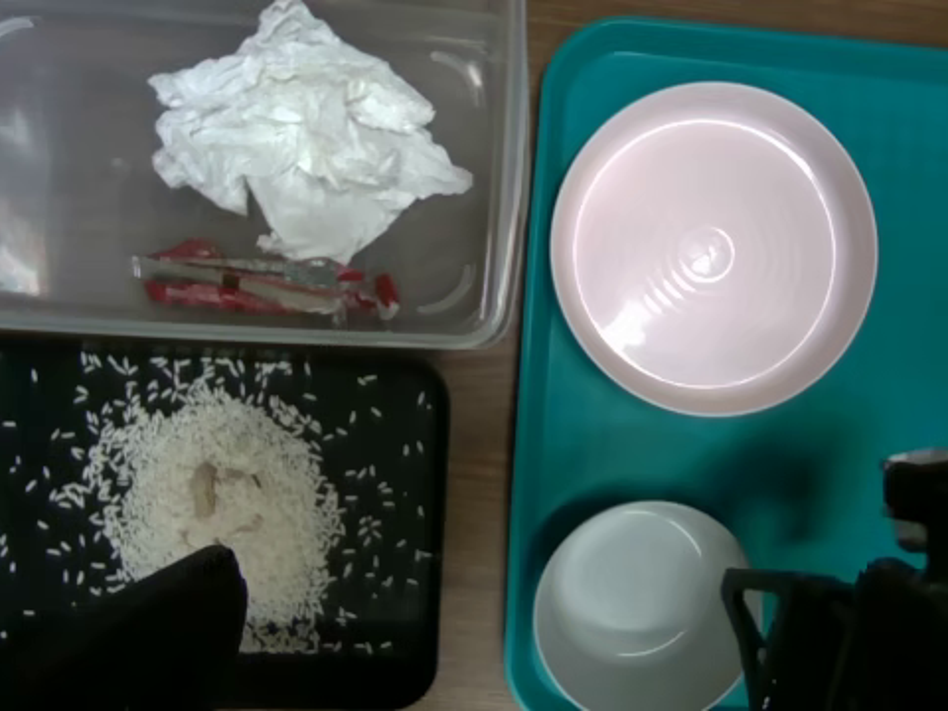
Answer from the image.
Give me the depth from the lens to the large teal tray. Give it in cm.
38.9
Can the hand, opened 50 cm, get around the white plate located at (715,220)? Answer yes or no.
yes
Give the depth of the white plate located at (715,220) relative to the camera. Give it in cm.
37.7
